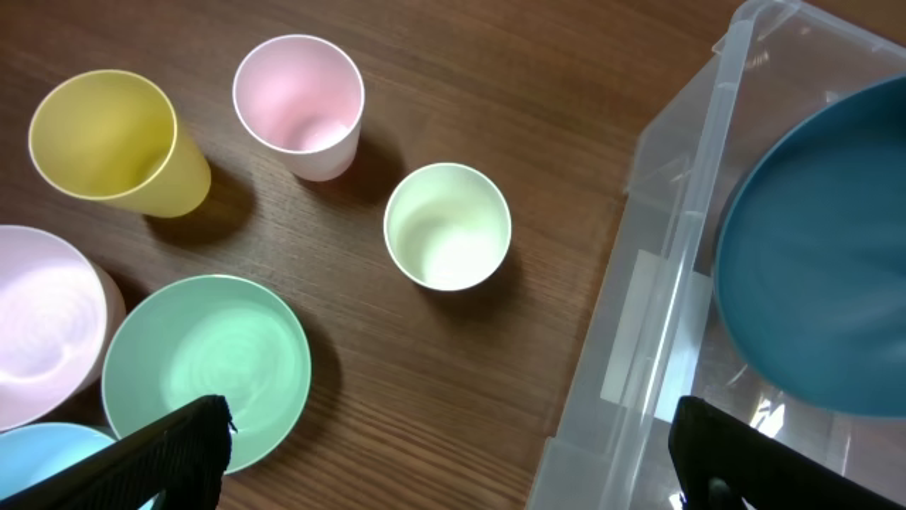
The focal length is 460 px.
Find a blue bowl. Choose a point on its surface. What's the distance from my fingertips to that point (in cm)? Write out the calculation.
Where the fingertips would meet: at (448, 418), depth ≈ 9.5 cm
Blue bowl: at (810, 267), depth ≈ 31.2 cm
Forward = object depth - fingertip depth = 31.2 - 9.5 = 21.7 cm
Right of the fingertips ≈ 24.6 cm
Down from the fingertips ≈ -2.6 cm
Distance = sqrt(forward^2 + right^2 + down^2) = sqrt(21.7^2 + 24.6^2 + (-2.6)^2) = 32.9 cm
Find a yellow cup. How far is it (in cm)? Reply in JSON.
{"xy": [118, 156], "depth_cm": 31.1}
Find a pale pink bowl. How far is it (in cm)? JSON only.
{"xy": [61, 299], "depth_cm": 31.3}
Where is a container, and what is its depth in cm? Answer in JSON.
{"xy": [794, 58], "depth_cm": 31.0}
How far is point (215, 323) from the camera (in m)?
0.32
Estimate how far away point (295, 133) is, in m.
0.35
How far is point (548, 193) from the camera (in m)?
0.38
